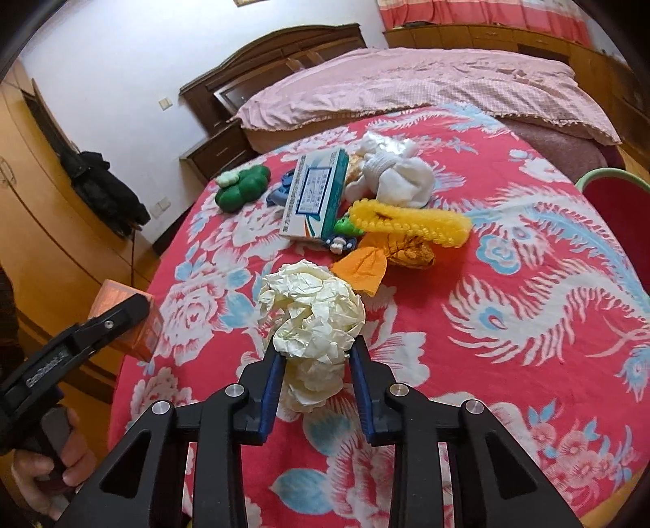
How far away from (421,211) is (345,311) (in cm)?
8.7

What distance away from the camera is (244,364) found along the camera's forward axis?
17.9 cm

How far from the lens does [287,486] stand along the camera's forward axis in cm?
11.1

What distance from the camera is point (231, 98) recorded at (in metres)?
1.458

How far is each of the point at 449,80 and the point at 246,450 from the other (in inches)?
37.57

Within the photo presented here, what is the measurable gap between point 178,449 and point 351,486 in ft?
0.318

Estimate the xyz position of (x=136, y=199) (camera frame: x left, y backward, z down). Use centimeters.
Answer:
(108.3, -114.2, -46.7)

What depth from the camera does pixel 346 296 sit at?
4.22 inches

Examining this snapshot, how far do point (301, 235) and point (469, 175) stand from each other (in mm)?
179

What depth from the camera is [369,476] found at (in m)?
0.102

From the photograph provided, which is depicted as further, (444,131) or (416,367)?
(444,131)

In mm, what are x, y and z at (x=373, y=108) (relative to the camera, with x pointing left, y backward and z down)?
(-186, -714, -590)

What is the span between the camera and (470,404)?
2.48 inches

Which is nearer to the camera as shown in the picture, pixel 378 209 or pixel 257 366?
pixel 257 366

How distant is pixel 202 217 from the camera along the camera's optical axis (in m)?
0.389

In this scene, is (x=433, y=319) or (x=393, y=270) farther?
(x=393, y=270)

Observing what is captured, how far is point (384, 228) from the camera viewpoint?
14.9 cm

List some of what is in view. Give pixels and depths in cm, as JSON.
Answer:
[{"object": "counter", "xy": [508, 366], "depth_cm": 10.5}]
